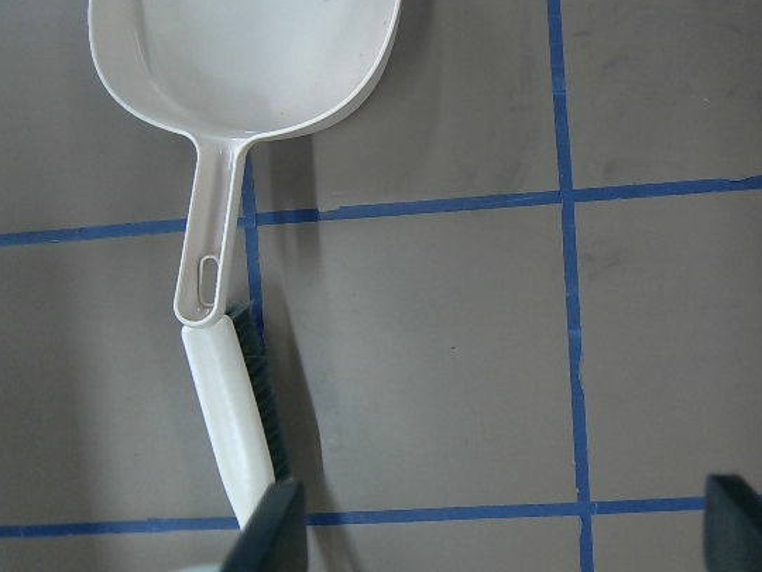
<question>what's the in-plane offset to the dustpan at column 239, row 40 from the tool tip's line
(Unit: millimetres) A rough figure will do. Answer in a sentence.</question>
<answer>In its own frame, the gripper should go toward the dustpan at column 239, row 40 by 178mm to the left and 191mm up.</answer>
<question>Would the hand remain short of the dustpan at column 239, row 40 following a 800mm forward move along its axis? Write 1 for yes and 0 for no.</question>
<answer>0</answer>
